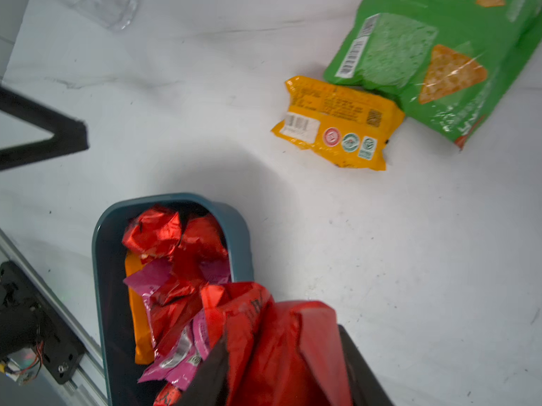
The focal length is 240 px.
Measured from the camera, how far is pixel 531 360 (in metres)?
0.177

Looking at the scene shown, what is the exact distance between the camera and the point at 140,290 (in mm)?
240

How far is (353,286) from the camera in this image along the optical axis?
22.7cm

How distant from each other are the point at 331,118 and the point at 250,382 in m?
0.191

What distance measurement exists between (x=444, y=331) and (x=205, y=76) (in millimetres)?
342

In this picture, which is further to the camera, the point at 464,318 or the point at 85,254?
the point at 85,254

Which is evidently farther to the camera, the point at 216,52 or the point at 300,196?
the point at 216,52

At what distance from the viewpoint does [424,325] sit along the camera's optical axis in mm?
204

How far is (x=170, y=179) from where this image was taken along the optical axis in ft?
0.976

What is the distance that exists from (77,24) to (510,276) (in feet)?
1.890

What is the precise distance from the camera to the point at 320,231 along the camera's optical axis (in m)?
0.236

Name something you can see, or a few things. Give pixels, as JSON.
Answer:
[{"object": "crumpled red sachet", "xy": [266, 321]}]

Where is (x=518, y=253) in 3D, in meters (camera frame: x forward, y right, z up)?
(0.180, 0.203, -0.039)

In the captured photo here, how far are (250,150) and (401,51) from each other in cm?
15.8

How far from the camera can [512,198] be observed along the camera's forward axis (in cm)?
18.1

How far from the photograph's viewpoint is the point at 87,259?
353 mm

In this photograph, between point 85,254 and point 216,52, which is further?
point 85,254

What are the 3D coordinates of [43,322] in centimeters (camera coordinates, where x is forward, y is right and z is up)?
(37.2, -33.4, -16.5)
